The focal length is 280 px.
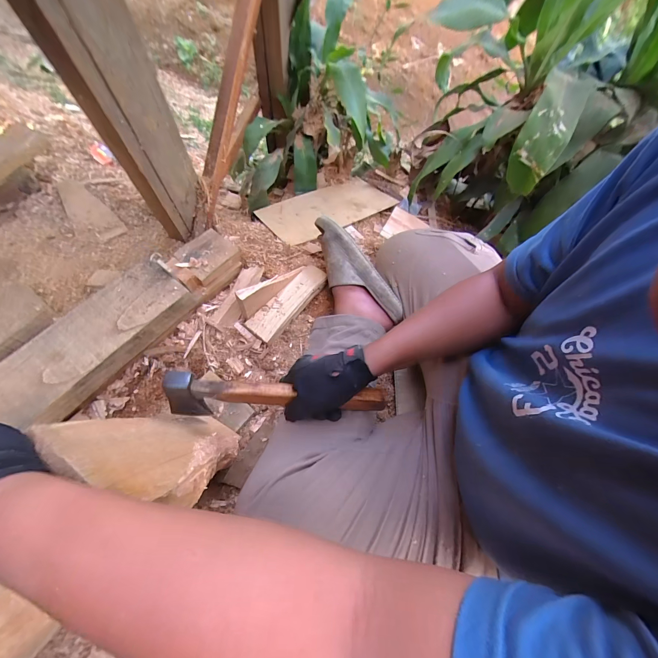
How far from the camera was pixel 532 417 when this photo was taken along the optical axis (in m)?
0.234

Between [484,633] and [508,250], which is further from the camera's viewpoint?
[508,250]

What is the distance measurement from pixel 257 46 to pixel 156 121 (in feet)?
1.694

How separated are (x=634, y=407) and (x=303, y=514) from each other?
316 mm

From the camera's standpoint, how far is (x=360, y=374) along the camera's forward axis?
0.391m

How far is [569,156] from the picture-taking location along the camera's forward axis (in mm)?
565

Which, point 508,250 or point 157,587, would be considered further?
point 508,250

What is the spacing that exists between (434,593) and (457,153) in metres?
0.839

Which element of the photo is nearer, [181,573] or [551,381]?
[181,573]

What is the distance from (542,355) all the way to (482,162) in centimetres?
70.2

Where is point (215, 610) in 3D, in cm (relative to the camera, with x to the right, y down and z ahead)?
(-6.1, 15.0, 15.2)

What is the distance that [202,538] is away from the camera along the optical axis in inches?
7.15

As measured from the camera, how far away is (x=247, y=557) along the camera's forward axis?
6.95 inches

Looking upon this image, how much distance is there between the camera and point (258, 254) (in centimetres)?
69.0

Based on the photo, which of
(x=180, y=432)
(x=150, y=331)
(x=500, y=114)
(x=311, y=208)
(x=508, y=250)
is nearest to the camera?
(x=180, y=432)

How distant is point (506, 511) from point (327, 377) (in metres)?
0.232

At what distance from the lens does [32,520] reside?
168mm

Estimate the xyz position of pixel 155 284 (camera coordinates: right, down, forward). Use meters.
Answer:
(-0.328, -0.084, 0.539)

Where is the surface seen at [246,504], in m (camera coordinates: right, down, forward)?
(-0.103, 0.219, 0.356)

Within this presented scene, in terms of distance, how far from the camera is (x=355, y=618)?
0.164 metres

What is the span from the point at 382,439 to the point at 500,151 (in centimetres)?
79.2

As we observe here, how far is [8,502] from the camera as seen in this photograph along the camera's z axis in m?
0.174

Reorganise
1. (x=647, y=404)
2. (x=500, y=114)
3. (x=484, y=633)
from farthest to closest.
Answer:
(x=500, y=114), (x=647, y=404), (x=484, y=633)
